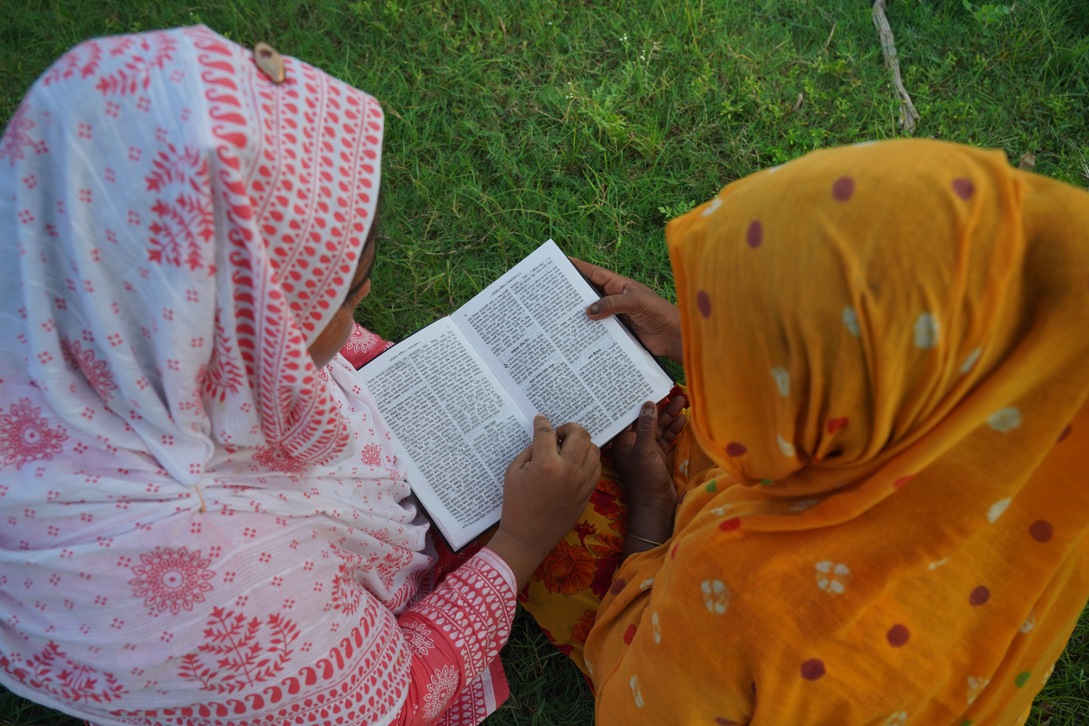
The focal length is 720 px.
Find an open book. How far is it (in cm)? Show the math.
Position in the image: (505, 385)
Opposite edges: (399, 466), (612, 318)
Size in pixels = sqrt((612 - 399)^2 + (466 - 318)^2) = 259 px
True size ≈ 24.0 cm
Depth = focal length * true size / size in pixels = 720 * 24.0 / 259 = 66.7 cm
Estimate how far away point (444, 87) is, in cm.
91.9
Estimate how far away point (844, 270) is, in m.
0.34
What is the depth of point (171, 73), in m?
0.37
